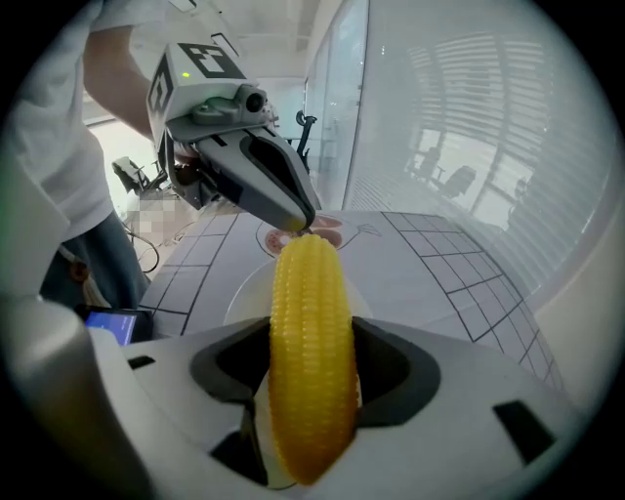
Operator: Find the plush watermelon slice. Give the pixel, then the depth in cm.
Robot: Not in frame
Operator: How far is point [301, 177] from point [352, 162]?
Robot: 98.4 cm
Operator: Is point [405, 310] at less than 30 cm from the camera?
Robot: Yes
